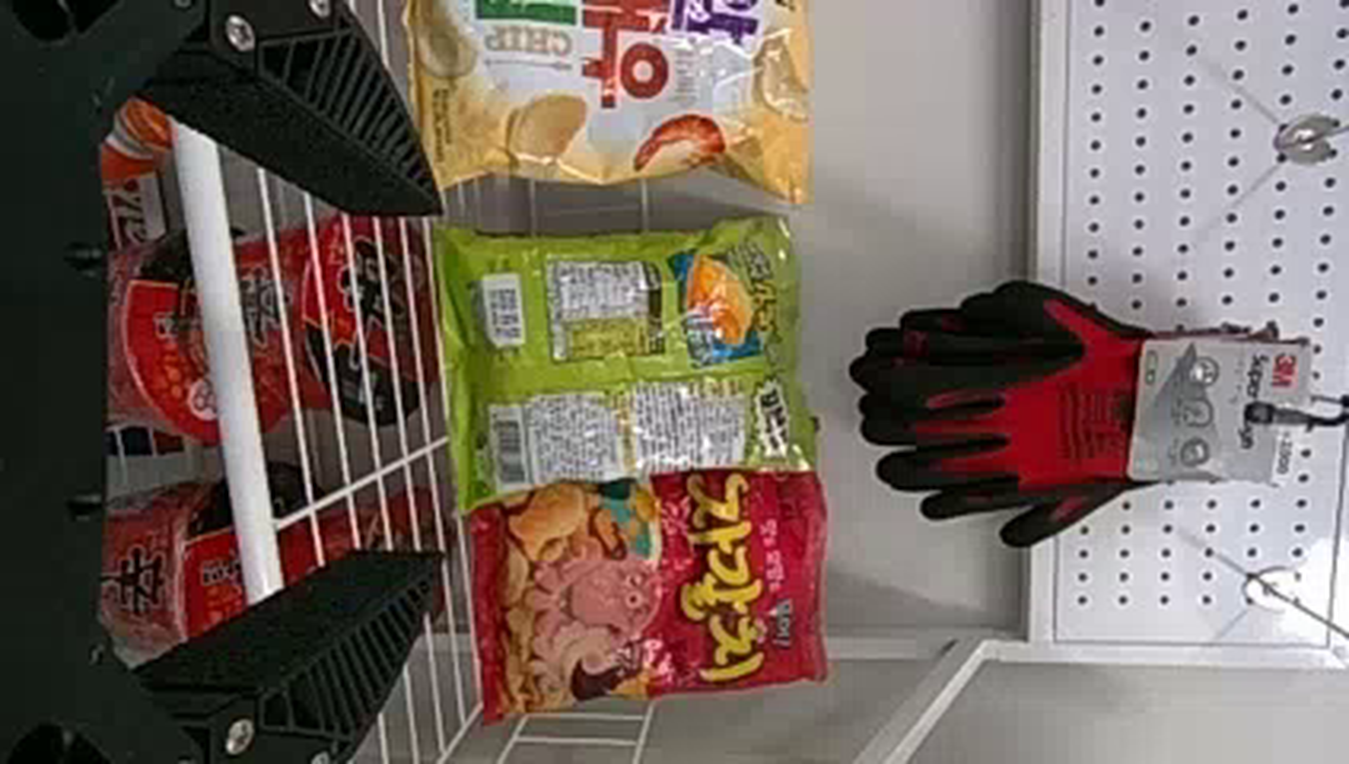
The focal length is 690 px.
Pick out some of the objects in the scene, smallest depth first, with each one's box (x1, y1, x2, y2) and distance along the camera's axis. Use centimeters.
1. yellow chip bag: [404, 0, 811, 204]; 35.1 cm
2. metal pegboard hook: [1244, 395, 1349, 430]; 35.6 cm
3. red black work glove: [853, 283, 1149, 548]; 36.8 cm
4. red snack bag: [108, 232, 309, 446]; 37.5 cm
5. green snack bag: [436, 216, 814, 509]; 38.3 cm
6. metal pegboard hook: [1276, 115, 1349, 166]; 39.3 cm
7. red ramen noodle package: [102, 465, 439, 656]; 39.5 cm
8. red ramen noodle package: [108, 220, 436, 442]; 39.9 cm
9. red snack bag: [102, 484, 210, 649]; 40.2 cm
10. red snack bag: [299, 216, 439, 423]; 41.3 cm
11. red snack bag: [471, 471, 827, 723]; 42.5 cm
12. metal pegboard hook: [1244, 570, 1349, 640]; 44.0 cm

